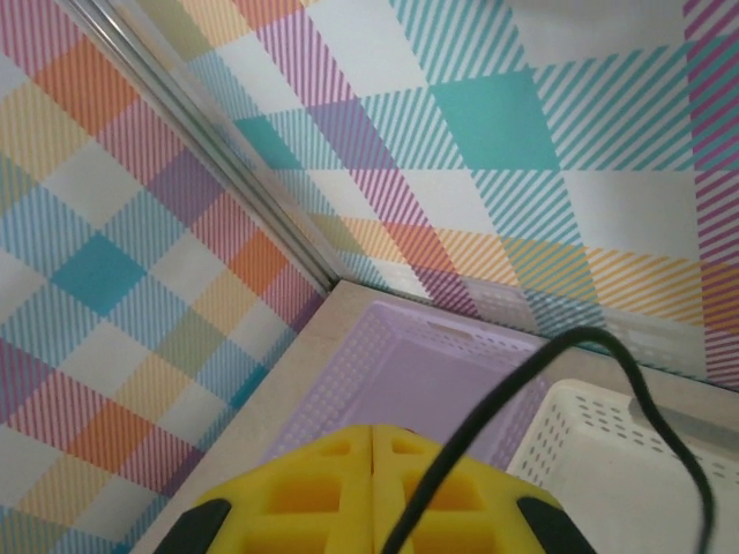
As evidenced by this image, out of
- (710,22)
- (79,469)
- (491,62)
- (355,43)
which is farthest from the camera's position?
(79,469)

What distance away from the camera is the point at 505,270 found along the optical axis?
1.677ft

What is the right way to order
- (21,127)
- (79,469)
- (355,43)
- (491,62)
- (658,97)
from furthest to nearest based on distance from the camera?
(79,469) → (21,127) → (355,43) → (491,62) → (658,97)

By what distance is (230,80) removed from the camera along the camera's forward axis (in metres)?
0.534

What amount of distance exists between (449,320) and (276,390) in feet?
1.108

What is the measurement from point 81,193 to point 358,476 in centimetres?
65.7

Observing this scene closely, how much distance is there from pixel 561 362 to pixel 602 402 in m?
0.131

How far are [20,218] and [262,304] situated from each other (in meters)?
0.372

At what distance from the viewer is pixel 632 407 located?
0.376 meters

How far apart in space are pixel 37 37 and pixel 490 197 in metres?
0.561

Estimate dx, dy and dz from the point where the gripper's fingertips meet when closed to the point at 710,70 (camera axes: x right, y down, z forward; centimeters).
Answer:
(18.2, -14.5, 14.6)

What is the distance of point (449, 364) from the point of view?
592mm

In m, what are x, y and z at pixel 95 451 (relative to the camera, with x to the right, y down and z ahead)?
(-0.396, 0.256, 0.663)

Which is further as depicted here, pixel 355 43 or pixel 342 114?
pixel 342 114

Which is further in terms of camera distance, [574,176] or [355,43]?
[355,43]

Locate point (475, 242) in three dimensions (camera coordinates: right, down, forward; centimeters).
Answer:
(12.3, -3.9, 50.2)

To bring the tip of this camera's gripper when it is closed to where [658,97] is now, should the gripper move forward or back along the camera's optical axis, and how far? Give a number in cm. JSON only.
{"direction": "forward", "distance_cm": 17.2}

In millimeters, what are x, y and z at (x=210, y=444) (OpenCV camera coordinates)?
(-268, 291, 789)

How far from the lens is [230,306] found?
767 millimetres

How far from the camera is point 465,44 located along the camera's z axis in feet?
1.025

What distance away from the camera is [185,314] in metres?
0.718

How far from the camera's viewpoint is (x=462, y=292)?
0.616 m

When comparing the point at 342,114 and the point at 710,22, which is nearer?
the point at 710,22

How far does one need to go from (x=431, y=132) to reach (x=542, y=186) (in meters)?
0.107

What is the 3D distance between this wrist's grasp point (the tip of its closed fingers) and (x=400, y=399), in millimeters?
521

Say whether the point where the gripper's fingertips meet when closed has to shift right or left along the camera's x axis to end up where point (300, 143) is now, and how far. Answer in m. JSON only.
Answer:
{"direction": "left", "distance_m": 0.079}

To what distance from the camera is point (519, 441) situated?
448mm
